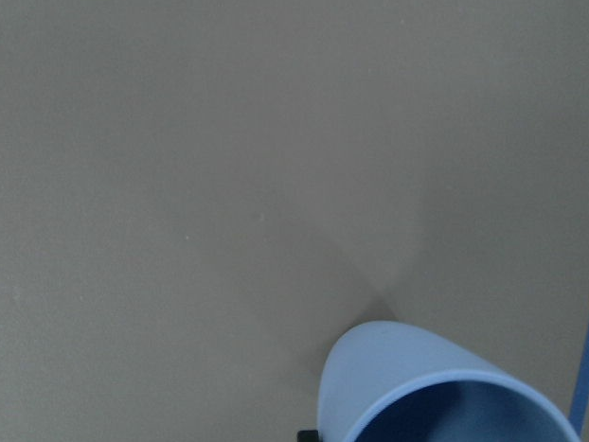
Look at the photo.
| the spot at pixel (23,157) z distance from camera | 20 centimetres |
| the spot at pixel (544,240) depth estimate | 24 centimetres |
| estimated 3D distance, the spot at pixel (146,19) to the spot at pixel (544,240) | 23 centimetres |
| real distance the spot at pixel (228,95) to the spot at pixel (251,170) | 4 centimetres |
